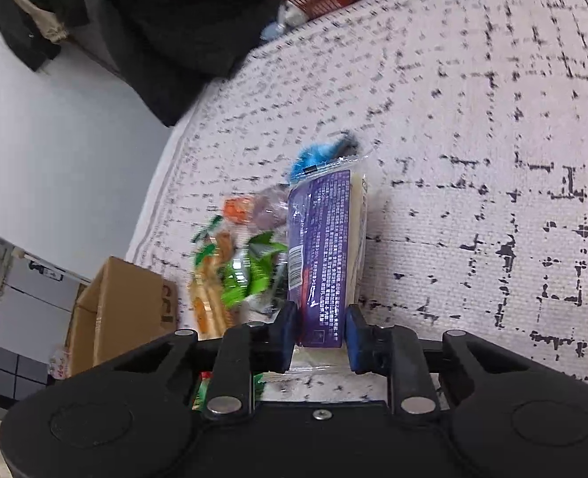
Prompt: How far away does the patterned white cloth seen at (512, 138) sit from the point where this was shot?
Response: 16.8 cm.

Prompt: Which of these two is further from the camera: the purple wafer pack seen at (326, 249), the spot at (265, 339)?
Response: The purple wafer pack seen at (326, 249).

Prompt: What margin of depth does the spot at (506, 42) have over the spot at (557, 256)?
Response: 5.7 cm.

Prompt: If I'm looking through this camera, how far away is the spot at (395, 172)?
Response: 21.9 cm.

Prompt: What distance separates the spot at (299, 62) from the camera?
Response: 38.8 cm.

